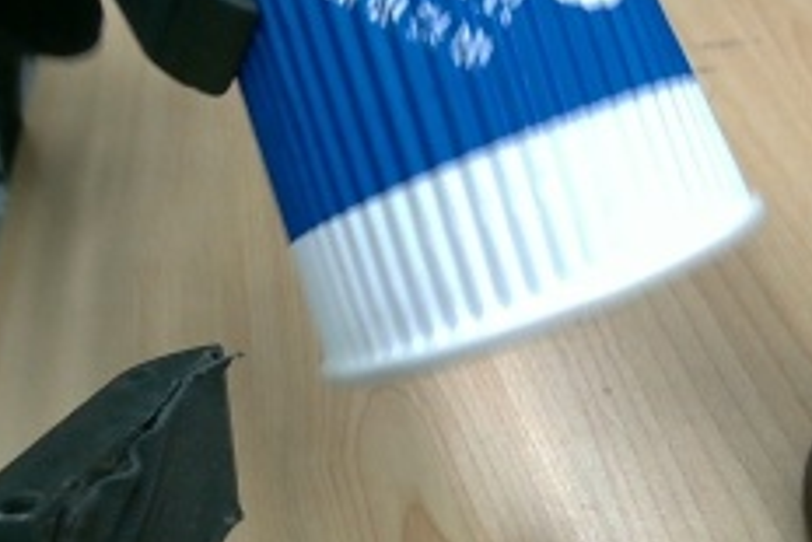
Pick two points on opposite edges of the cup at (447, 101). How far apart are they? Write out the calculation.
Physical size ≈ 6.1 cm
Edge pixels: (262, 157), (675, 34)
Size in pixels = √((675 - 262)² + (157 - 34)²) = 431 px
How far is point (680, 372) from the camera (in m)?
0.236
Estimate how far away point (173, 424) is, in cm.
7.3
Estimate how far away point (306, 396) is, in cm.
22.9
